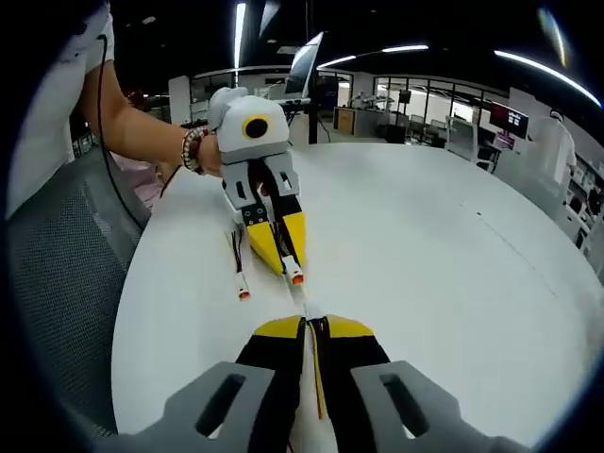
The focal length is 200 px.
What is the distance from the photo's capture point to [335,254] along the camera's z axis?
217 mm

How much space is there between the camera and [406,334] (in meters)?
0.137

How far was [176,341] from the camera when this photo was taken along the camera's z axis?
12.4 centimetres

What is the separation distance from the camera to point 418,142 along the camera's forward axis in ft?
12.989

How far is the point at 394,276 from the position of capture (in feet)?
0.619

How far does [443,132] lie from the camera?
3.302 meters

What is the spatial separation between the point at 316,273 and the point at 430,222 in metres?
0.204

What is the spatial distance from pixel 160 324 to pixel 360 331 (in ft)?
0.576

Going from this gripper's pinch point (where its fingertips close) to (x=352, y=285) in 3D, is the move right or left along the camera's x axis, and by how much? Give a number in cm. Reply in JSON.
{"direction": "right", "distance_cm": 3.0}

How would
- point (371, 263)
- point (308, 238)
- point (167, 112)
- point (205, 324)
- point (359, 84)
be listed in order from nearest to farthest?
point (205, 324), point (371, 263), point (308, 238), point (167, 112), point (359, 84)

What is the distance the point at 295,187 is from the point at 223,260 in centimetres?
11.3

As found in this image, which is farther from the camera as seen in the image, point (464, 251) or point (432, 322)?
point (464, 251)

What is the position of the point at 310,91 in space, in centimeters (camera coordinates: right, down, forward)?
(0.5, -46.2, 54.8)

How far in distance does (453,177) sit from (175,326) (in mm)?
673

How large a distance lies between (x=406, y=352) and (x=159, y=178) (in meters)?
1.167

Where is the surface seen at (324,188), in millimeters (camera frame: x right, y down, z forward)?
(26, -74, 347)

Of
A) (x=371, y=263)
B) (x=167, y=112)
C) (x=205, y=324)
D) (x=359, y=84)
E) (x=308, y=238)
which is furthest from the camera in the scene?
(x=359, y=84)

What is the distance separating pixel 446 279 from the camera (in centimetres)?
18.1

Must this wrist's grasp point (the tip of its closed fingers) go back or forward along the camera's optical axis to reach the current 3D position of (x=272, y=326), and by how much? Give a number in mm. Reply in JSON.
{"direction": "back", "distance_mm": 34}

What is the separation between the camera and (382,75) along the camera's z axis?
4.603 metres

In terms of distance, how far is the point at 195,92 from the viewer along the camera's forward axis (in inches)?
158.89

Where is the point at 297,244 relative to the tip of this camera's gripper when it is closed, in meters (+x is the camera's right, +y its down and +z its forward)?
(-0.022, -0.042, 0.051)

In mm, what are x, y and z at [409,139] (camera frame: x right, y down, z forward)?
(2446, -2233, 4109)

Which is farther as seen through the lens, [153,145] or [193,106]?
[193,106]

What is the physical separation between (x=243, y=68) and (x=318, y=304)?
21.128 feet

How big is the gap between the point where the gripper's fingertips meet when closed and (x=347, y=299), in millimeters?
48

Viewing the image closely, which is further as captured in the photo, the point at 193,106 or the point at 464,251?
the point at 193,106
